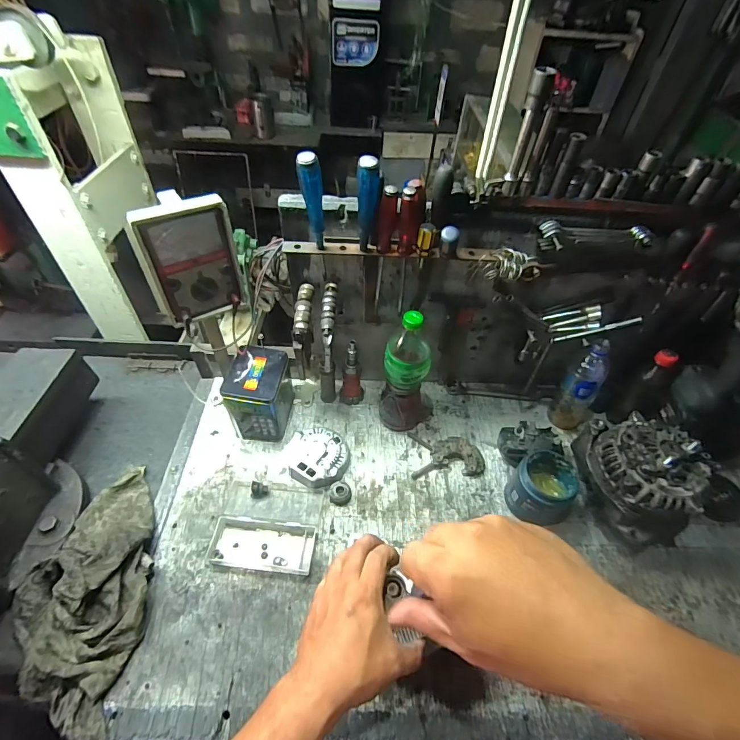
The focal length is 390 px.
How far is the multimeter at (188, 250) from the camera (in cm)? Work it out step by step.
Edges: (167, 191), (207, 316)
True size parallel to the image plane ≈ 19.3 cm
Size in pixels = sqrt((207 - 167)^2 + (316 - 191)^2) = 131 px
Depth = focal length * true size / size in pixels = 390 * 19.3 / 131 = 57.5 cm
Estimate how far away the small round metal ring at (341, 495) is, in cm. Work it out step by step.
Edges: (339, 481), (339, 506)
True size parallel to the image plane ≈ 4.4 cm
Size in pixels = 506 - 481 = 25 px
Depth = focal length * true size / size in pixels = 390 * 4.4 / 25 = 68.6 cm
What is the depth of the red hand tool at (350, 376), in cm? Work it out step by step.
Edges: (354, 341), (345, 404)
True size parallel to the image plane ≈ 12.7 cm
Size in pixels = sqrt((354 - 345)^2 + (404 - 341)^2) = 64 px
Depth = focal length * true size / size in pixels = 390 * 12.7 / 64 = 77.4 cm
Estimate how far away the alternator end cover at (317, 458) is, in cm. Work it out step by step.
Edges: (286, 458), (350, 458)
True size parallel to the image plane ≈ 11.7 cm
Size in pixels = 350 - 286 = 64 px
Depth = focal length * true size / size in pixels = 390 * 11.7 / 64 = 71.3 cm
